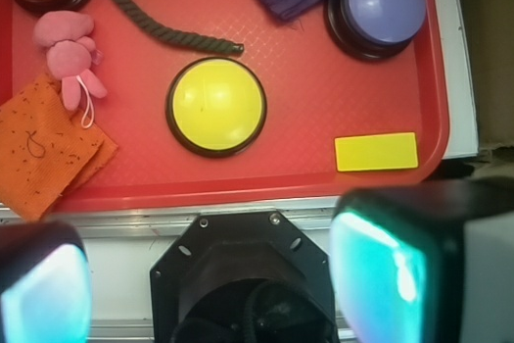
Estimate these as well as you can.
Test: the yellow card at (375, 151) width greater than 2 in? no
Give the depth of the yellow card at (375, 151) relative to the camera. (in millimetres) roughly 282 mm
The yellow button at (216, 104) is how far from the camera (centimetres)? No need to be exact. roughly 26 cm
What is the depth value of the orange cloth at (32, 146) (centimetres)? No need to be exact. roughly 25 cm
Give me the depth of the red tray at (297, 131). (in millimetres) roughly 290 mm
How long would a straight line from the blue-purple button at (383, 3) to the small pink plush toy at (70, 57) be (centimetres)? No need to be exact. roughly 26 cm
